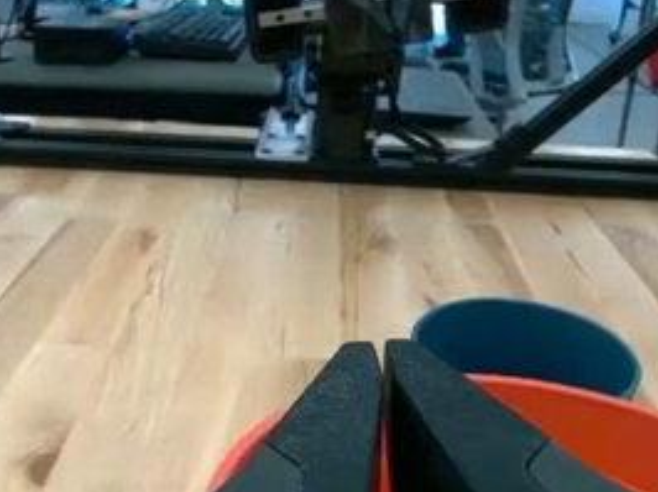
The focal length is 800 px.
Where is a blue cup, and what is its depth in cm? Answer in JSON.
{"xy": [498, 335], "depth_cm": 31.6}
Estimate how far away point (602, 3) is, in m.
4.654
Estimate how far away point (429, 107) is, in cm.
125.0
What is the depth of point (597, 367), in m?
0.292
